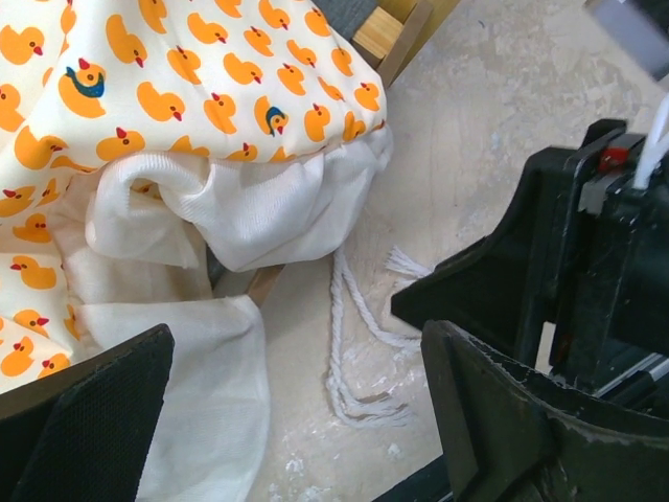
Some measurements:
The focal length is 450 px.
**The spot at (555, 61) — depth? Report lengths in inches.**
16in

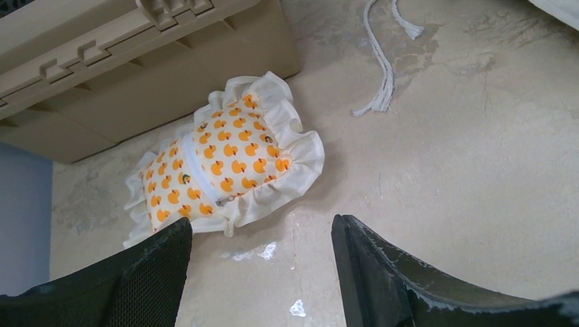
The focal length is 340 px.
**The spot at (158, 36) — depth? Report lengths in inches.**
13in

